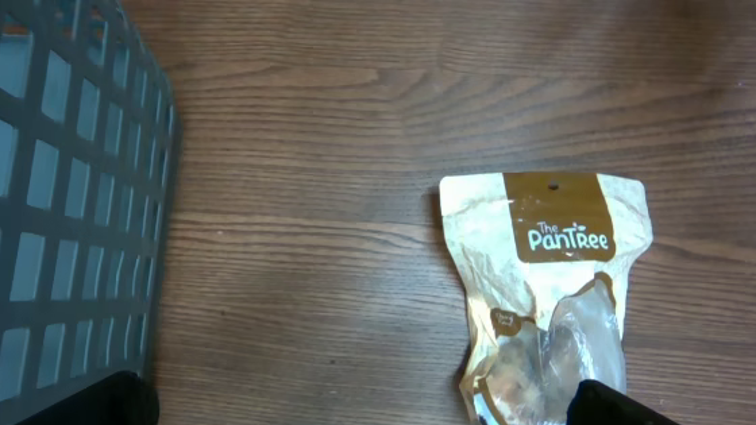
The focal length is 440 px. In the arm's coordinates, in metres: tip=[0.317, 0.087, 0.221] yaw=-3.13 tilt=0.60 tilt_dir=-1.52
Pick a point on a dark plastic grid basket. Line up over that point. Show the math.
Dark plastic grid basket: at (54, 130)
Spot straight below the gripper: (365, 333)
Offset right in the image ≈ -0.125 m
Offset up in the image ≈ 0.089 m
Image right, in the arm's axes = (cos(yaw), sin(yaw)) = (cos(-3.13), sin(-3.13)) = (-1.000, -0.012)
Image up, in the arm's axes = (-sin(yaw), cos(yaw)) = (0.012, -1.000)
Move = offset right * image right + offset up * image up = -0.125 * (-1.000, -0.012) + 0.089 * (0.012, -1.000) = (0.126, -0.087) m
New position = tip + move = (0.317, 0.087) + (0.126, -0.087) = (0.443, 0.000) m
Distance to move = sqrt(0.126^2 + (-0.087)^2) = 0.153 m
Lined up before the move (within 0.02 m)? 0.153 >= 0.02, so no
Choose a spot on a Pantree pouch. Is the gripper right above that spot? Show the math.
Pantree pouch: at (547, 230)
Spot straight below the gripper: (365, 333)
Offset right in the image ≈ 0.117 m
Offset up in the image ≈ 0.069 m
Image right, in the arm's axes = (cos(yaw), sin(yaw)) = (cos(-3.13), sin(-3.13)) = (-1.000, -0.012)
Image up, in the arm's axes = (-sin(yaw), cos(yaw)) = (0.012, -1.000)
Move = offset right * image right + offset up * image up = 0.117 * (-1.000, -0.012) + 0.069 * (0.012, -1.000) = (-0.116, -0.070) m
New position = tip + move = (0.317, 0.087) + (-0.116, -0.070) = (0.201, 0.017) m
Distance to move = sqrt((-0.116)^2 + (-0.070)^2) = 0.135 m
Lined up (within 0.02 m)? 0.135 >= 0.02, so no
